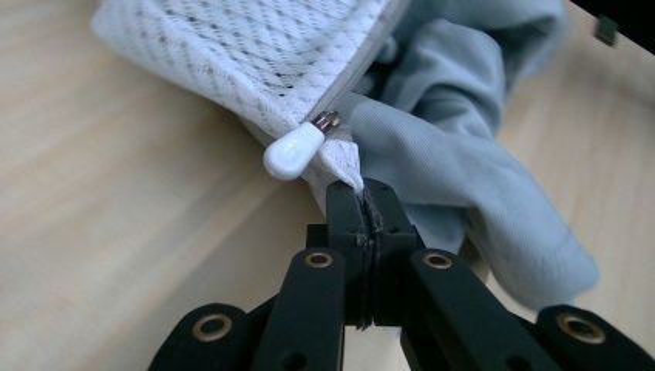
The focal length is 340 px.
How far back from the lens is point [422, 272]?
Answer: 6.6 cm.
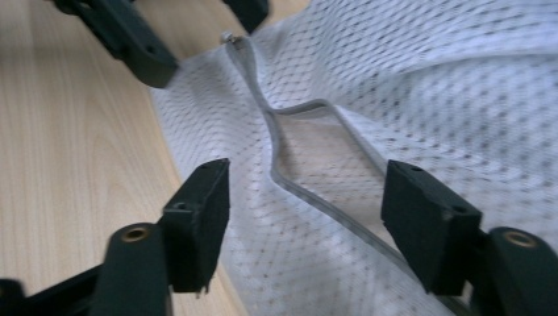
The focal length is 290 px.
How far back from the lens is point [478, 216]?
Answer: 6.7 cm.
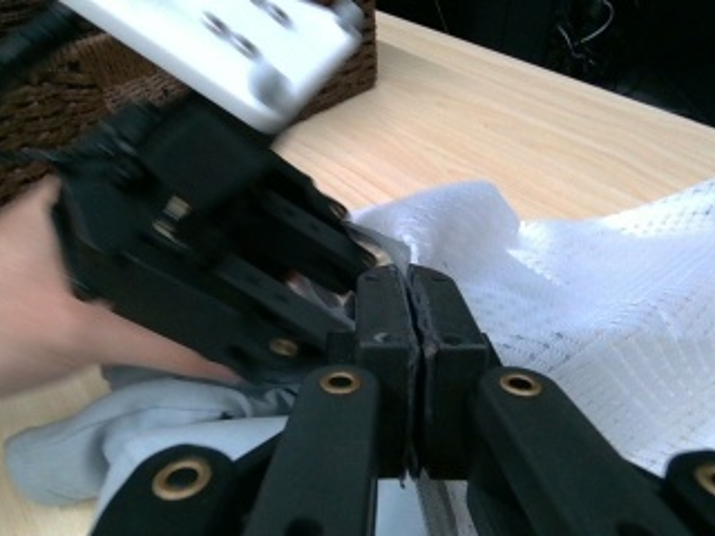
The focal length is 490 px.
How far back from the lens is point [229, 253]?
Answer: 14.6 cm.
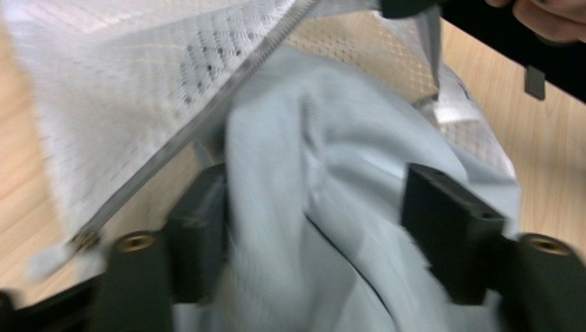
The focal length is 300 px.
How far back from the lens is point [40, 284]?
Answer: 14.0 cm.
